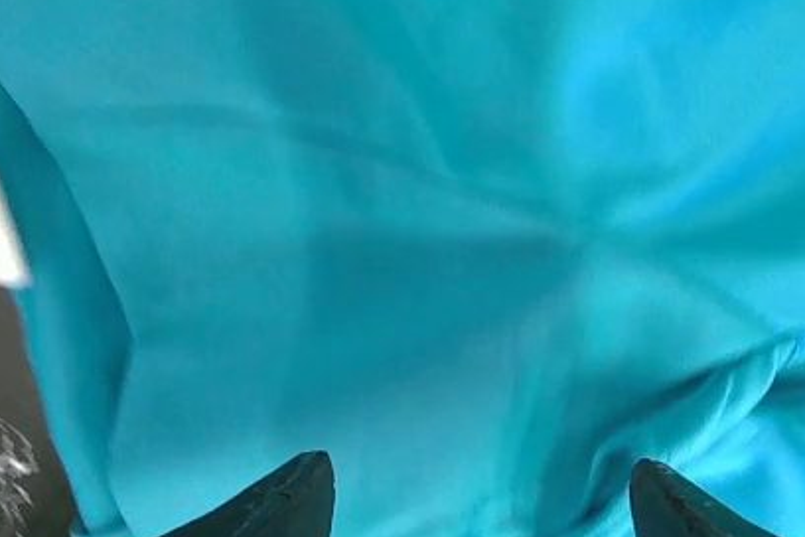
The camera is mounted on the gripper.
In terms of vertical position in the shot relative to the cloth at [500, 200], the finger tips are further down.
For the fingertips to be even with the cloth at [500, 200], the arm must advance 6.7 cm.
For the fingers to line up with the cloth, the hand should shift 0.3 cm right.
